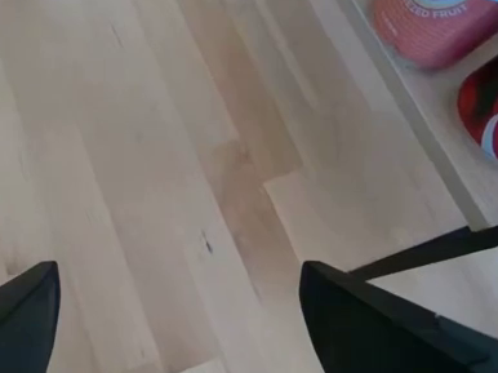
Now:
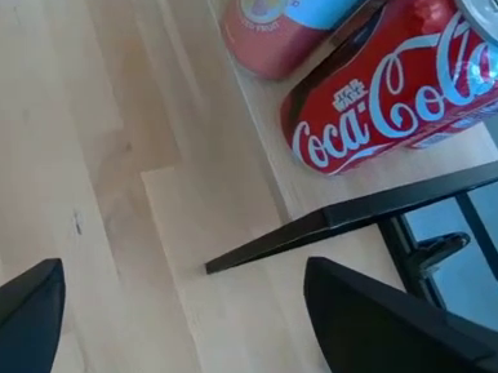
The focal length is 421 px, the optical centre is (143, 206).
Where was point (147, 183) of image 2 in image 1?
[272, 193]
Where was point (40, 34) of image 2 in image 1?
[142, 51]
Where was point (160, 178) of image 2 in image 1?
[285, 186]
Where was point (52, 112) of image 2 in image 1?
[165, 129]
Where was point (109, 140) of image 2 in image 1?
[226, 151]
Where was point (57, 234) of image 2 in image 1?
[188, 255]
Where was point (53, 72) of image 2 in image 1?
[161, 88]
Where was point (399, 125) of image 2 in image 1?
out of view
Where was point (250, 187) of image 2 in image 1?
[382, 187]
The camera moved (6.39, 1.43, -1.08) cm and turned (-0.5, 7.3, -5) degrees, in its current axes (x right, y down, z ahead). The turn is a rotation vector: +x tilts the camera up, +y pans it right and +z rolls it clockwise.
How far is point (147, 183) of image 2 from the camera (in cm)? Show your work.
In image 1: (272, 193)
Lens distortion: small
With the camera's turn undone = (272, 193) rotated by (0.5, -7.3, 5) degrees = (216, 198)
Disparity in x = 216 - 147 = 69 px
Pixels from centre = 216 - 143 = 73 px
Depth = (focal length × move right - pixels from centre × move ahead) / disparity = (421 × 6.39 - 73 × (-1.08)) / 69 = (2690.19 - (-78.84)) / 69 = 2769.03 / 69 = 40.1 cm
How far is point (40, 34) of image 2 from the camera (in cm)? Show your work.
In image 1: (142, 51)
Lens distortion: small
With the camera's turn undone = (142, 51) rotated by (0.5, -7.3, 5) degrees = (102, 44)
Disparity in x = 102 - 40 = 62 px
Pixels from centre = 102 - 143 = -41 px
Depth = (focal length × move right - pixels from centre × move ahead) / disparity = (421 × 6.39 - (-41) × (-1.08)) / 62 = (2690.19 - 44.28) / 62 = 2645.91 / 62 = 42.7 cm
